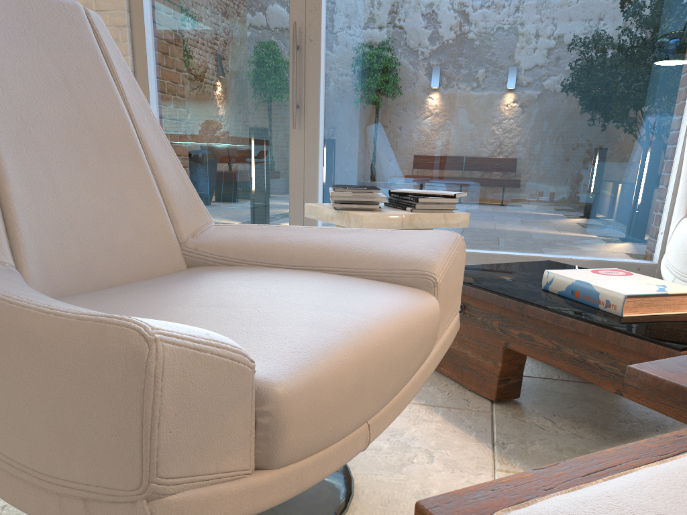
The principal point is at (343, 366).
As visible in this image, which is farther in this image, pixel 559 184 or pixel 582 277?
pixel 559 184

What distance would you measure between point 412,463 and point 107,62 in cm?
117

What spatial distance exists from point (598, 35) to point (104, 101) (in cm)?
253

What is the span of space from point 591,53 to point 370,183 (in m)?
1.24

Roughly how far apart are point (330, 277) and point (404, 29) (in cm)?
230

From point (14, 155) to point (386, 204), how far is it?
5.39 feet

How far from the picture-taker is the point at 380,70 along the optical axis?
3080 mm

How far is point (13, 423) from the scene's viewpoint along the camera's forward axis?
687 millimetres

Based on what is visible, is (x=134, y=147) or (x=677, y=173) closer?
(x=134, y=147)

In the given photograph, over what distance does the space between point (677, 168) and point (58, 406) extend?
3137 mm

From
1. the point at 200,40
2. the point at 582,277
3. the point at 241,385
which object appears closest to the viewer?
the point at 241,385

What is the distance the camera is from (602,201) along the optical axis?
304 centimetres

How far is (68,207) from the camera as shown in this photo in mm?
1200

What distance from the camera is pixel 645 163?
2.94 metres

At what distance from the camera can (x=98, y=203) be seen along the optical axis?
4.14 ft

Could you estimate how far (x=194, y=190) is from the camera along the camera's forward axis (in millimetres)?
1479

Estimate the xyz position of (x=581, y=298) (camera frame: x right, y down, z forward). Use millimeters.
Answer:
(629, -181, 1546)

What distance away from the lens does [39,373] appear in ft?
2.07

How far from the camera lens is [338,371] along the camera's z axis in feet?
2.88

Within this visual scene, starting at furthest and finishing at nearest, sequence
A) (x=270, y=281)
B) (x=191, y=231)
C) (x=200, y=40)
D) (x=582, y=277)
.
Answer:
(x=200, y=40)
(x=582, y=277)
(x=191, y=231)
(x=270, y=281)

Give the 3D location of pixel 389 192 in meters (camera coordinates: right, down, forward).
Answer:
(0.19, -0.71, 2.38)

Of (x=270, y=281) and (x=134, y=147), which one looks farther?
(x=134, y=147)

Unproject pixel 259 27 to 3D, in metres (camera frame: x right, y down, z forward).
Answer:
(-0.45, -1.83, 3.14)
